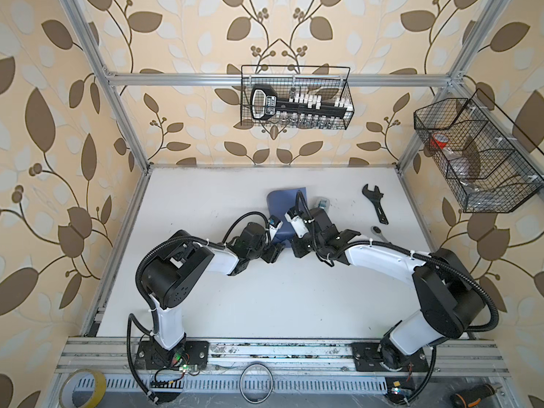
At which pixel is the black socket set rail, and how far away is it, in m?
(265, 103), 0.851 m
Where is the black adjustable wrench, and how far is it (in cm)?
(375, 195), 110.7 cm
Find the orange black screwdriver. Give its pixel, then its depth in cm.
(463, 399), 66.5 cm
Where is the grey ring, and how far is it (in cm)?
(244, 370), 69.2 cm
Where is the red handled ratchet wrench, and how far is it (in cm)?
(374, 229), 100.3 cm
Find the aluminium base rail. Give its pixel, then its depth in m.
(84, 366), 0.747 m
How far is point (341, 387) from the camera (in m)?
0.71
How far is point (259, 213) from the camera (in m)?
0.87
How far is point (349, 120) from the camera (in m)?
0.87
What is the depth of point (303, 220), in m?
0.72
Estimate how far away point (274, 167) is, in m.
1.25
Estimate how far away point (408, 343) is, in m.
0.60
